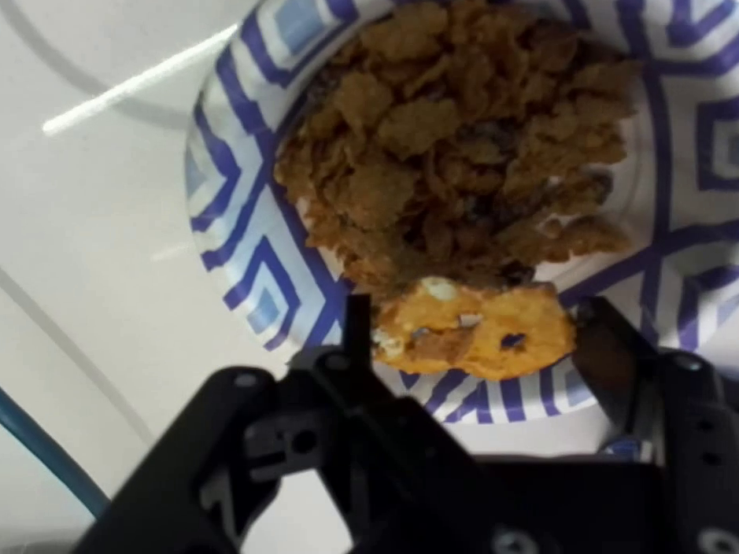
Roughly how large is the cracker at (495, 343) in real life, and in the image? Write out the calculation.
Real size ≈ 3.1 cm
Opposite edges: (459, 362), (563, 310)
Size in pixels = √((563 - 459)² + (362 - 310)²) = 116 px
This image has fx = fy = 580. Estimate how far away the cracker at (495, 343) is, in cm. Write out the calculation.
Depth = focal length · real size / size in pixels = 580 · 3.1 / 116 = 15.5 cm
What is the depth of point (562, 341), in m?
0.156
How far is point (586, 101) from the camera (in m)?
0.148
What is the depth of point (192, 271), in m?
0.225
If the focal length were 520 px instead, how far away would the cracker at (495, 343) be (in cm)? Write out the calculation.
Depth = focal length · real size / size in pixels = 520 · 3.1 / 116 = 13.9 cm
